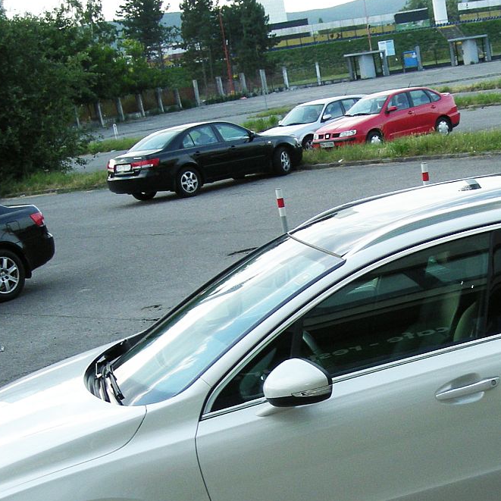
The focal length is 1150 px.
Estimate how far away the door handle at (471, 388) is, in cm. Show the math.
Opposite edges: (435, 397), (498, 382)
True size ~ 23.6 cm
Size in pixels = sqrt((498 - 435)**2 + (397 - 382)**2) = 65 px
Distance = focal length * true size / size in pixels = 1150 * 23.6 / 65 = 417.5 cm
